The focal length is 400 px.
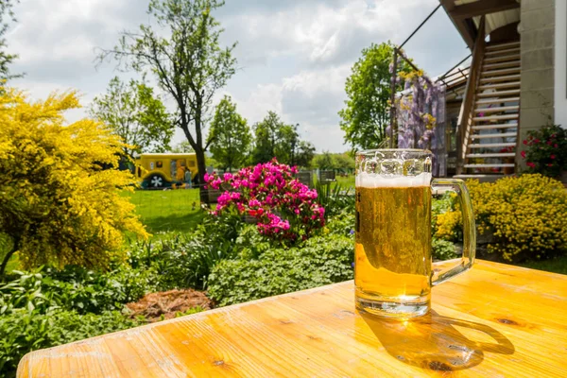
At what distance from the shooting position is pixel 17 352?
2.17 metres

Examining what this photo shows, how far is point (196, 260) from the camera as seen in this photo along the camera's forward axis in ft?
14.6

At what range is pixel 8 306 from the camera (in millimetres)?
2742

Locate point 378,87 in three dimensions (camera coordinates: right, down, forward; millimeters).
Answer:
(6599, -7059, 28047)

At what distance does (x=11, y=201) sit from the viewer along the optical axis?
3.90 meters

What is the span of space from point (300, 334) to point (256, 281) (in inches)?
108

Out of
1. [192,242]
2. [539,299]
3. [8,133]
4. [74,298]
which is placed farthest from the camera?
[192,242]

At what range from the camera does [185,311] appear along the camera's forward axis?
3.26m

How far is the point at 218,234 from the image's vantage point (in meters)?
5.48

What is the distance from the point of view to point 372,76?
28.0 meters

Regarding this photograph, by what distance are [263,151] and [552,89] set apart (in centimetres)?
2838

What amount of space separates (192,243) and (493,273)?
452cm

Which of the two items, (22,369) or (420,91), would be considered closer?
(22,369)

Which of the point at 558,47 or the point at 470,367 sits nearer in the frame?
the point at 470,367

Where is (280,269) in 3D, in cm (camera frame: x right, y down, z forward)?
(-3, 71, 356)

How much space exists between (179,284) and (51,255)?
1296 millimetres

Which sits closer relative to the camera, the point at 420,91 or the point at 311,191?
the point at 311,191

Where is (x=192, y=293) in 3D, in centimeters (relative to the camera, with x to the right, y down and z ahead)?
(-85, 97, 377)

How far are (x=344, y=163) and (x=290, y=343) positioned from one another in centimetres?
6170

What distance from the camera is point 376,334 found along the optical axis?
0.69 metres

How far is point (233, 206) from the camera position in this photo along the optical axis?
19.9 ft

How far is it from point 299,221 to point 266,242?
0.75 metres

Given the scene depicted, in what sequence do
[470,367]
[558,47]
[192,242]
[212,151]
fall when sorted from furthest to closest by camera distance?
[212,151]
[558,47]
[192,242]
[470,367]
